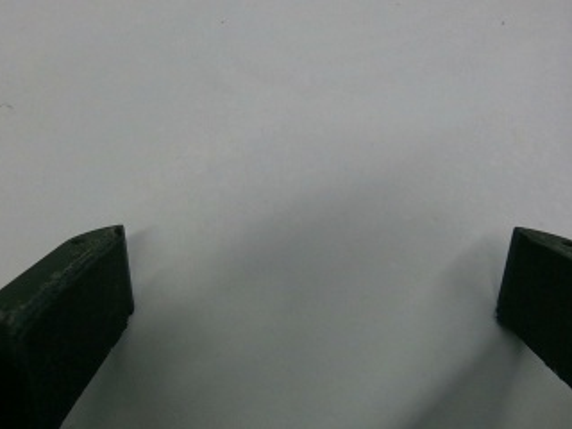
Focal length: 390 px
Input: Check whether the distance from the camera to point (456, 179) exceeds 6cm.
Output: yes
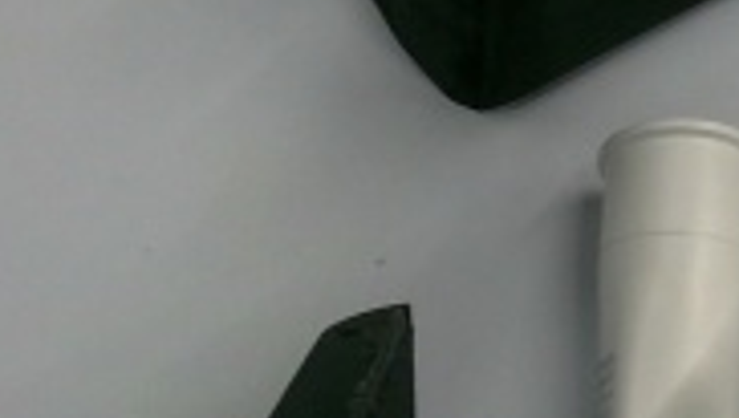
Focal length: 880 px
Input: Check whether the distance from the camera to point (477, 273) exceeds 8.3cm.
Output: yes
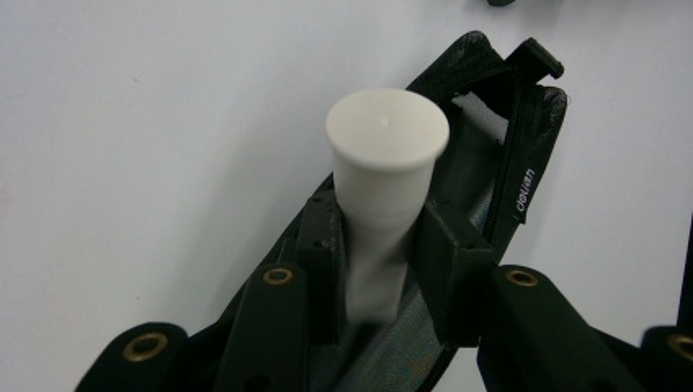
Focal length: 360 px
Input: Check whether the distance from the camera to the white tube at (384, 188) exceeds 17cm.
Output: no
